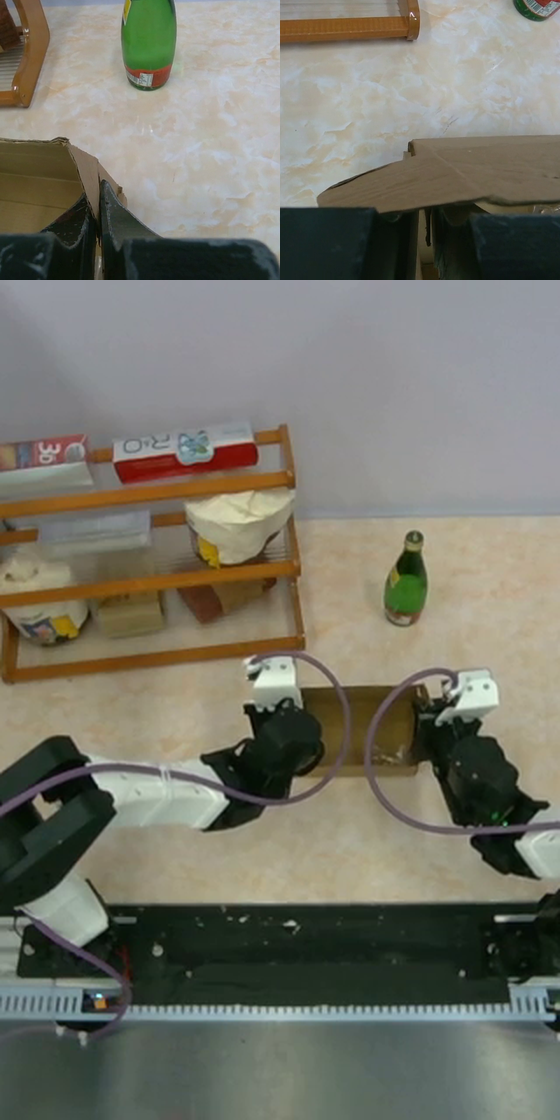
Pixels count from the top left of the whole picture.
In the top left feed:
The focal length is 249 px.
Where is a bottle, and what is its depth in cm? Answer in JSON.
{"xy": [148, 37], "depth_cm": 28.3}
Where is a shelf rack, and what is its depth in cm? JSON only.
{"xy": [33, 43], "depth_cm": 37.6}
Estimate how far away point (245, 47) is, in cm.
37.5
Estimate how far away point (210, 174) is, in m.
0.268
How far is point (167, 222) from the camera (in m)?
0.246
